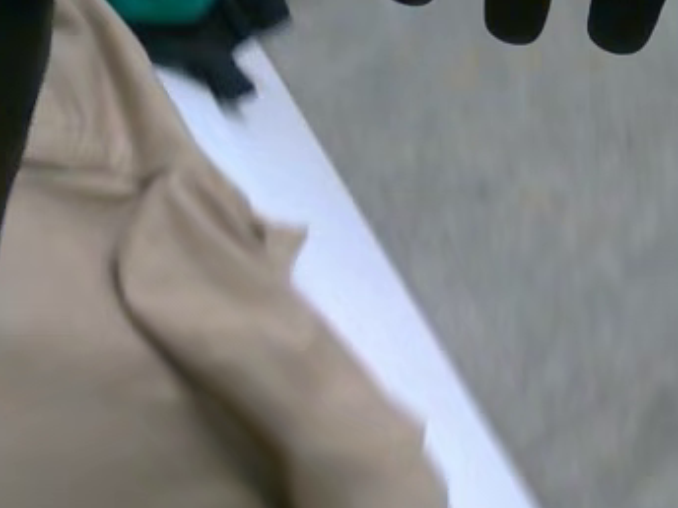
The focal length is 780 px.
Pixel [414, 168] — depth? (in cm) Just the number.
69.5
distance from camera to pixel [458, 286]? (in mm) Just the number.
634
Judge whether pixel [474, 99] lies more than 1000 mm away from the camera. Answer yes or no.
No.
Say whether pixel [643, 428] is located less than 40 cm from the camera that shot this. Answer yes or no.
No.
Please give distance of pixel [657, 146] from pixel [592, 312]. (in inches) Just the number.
5.2
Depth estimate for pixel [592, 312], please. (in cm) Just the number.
56.1
